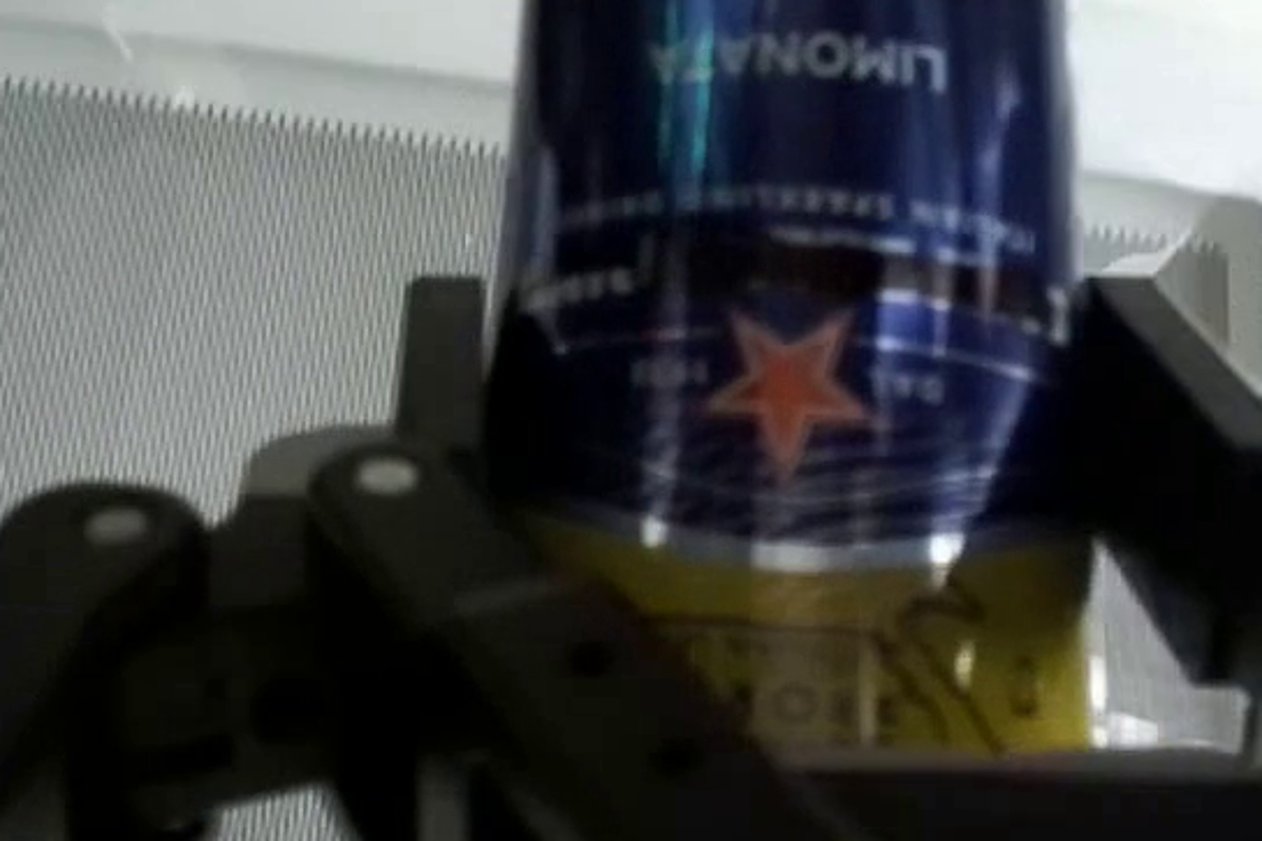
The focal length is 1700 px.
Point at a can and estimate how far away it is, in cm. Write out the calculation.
Pixel: (804, 38)
Opposite edges: (511, 130), (1072, 112)
Size in the image = √((1072 − 511)² + (130 − 112)²) = 561 px
Actual size ≈ 5.1 cm
Distance = focal length × actual size ÷ size in the image = 1700 × 5.1 ÷ 561 = 15.5 cm
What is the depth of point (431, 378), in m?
0.139
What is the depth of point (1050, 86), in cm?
15.2
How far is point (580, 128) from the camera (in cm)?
15.3
